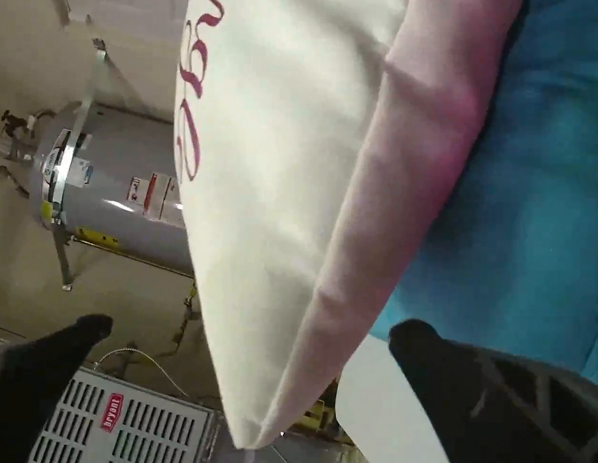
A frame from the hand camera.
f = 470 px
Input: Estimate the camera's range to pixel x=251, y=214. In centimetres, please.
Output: About 15.1 cm from the camera.
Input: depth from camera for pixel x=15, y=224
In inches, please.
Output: Somewhere near 86.2 in.
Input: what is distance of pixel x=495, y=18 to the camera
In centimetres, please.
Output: The camera is 16.5 cm from pixel x=495, y=18.
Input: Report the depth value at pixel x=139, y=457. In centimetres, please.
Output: Roughly 134.1 cm.
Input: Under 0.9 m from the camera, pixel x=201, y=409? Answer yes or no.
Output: no
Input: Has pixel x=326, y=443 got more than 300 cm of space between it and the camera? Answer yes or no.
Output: no
